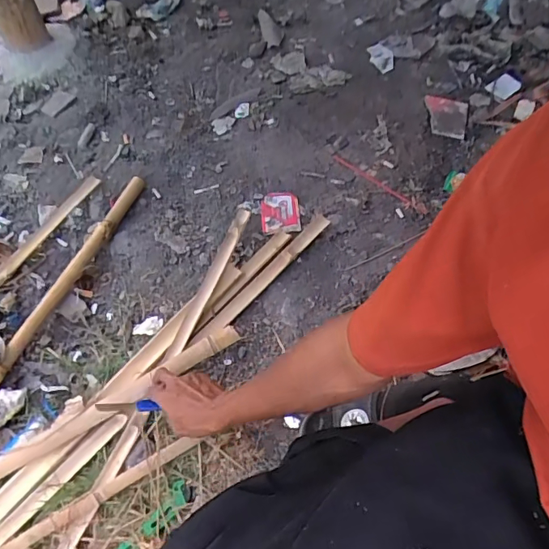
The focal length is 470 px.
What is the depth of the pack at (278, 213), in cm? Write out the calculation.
Opposite edges: (273, 192), (273, 233)
Actual span: about 8.3 cm
Span in pixels = 233 - 192 = 41 px
Distance = focal length * actual span / span in pixels = 470 * 8.3 / 41 = 95.1 cm
